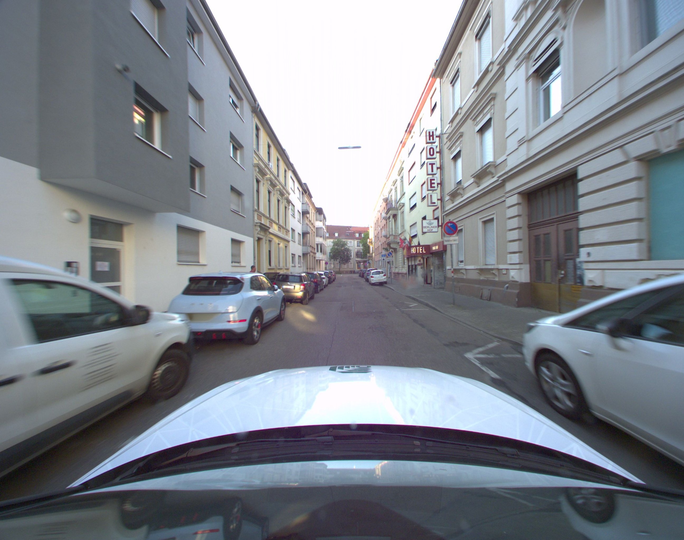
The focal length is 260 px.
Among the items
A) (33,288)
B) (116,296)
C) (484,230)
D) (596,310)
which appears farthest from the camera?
(484,230)

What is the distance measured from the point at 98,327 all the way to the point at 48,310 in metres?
0.51

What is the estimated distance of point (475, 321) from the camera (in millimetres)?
7272

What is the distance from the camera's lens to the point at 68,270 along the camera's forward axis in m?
2.21

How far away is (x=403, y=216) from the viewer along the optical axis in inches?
1106

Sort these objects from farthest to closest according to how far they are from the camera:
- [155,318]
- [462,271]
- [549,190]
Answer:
[462,271], [549,190], [155,318]

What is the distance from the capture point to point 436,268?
18.3 meters

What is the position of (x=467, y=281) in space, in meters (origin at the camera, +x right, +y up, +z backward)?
(6.10, -0.64, -12.91)

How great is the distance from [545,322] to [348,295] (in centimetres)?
1268

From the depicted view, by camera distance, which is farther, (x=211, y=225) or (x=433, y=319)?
(x=211, y=225)

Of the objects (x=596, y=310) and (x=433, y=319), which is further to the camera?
(x=433, y=319)

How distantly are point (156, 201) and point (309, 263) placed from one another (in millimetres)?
31893

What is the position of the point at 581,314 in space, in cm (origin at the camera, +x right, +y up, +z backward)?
(231, -45, -252)

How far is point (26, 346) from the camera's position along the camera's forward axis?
1771 mm

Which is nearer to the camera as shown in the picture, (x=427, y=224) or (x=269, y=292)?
(x=269, y=292)

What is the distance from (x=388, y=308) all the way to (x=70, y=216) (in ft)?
30.4

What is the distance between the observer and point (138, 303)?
2826mm

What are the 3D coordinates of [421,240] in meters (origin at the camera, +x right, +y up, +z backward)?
(6.20, 2.29, -21.23)

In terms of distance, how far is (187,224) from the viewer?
9.26 metres

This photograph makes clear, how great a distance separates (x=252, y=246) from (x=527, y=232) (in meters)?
13.7

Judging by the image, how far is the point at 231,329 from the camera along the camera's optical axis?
16.8 ft

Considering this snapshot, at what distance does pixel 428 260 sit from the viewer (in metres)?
20.8

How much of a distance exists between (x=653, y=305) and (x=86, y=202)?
9169 mm
